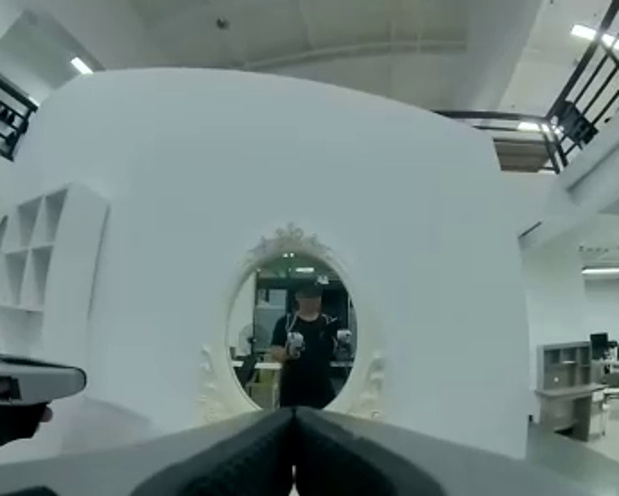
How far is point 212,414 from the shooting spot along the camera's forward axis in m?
0.780

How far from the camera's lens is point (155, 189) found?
3.943 ft

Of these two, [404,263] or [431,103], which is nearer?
[404,263]

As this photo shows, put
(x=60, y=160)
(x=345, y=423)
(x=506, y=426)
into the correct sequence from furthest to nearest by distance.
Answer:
(x=60, y=160) > (x=506, y=426) > (x=345, y=423)

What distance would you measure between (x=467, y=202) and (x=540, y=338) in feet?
11.652

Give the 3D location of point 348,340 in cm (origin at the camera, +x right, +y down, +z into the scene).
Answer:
(13.0, 29.8, 84.0)

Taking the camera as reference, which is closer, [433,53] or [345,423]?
[345,423]

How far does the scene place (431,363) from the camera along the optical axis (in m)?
0.770

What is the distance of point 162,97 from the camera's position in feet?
4.741

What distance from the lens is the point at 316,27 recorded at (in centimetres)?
395.8

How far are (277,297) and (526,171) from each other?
125.83 inches

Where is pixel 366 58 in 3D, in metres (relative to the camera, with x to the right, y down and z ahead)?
(1.046, -3.426, 4.402)

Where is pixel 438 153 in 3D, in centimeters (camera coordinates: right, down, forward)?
(50.6, -37.7, 100.1)

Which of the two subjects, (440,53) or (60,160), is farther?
(440,53)

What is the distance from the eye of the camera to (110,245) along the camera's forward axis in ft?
3.834

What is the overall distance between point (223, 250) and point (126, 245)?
563mm

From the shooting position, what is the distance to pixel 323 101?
3.843ft

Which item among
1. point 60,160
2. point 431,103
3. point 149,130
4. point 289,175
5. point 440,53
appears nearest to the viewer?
point 289,175

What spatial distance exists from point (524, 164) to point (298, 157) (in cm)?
295.9

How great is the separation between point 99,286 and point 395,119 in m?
1.567

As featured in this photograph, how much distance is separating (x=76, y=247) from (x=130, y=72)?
1.516 metres

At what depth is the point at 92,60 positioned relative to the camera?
3.376 m

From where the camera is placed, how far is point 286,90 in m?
1.238
